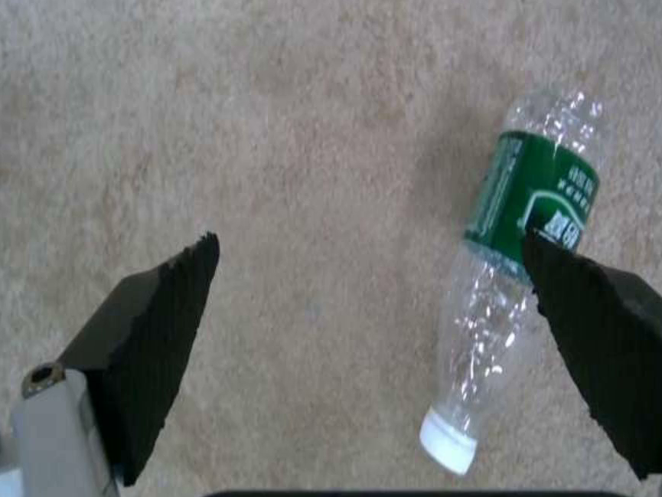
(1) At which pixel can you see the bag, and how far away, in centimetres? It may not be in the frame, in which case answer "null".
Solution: null
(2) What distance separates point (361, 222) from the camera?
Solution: 26.0 cm
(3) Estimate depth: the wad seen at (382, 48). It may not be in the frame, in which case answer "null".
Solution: null
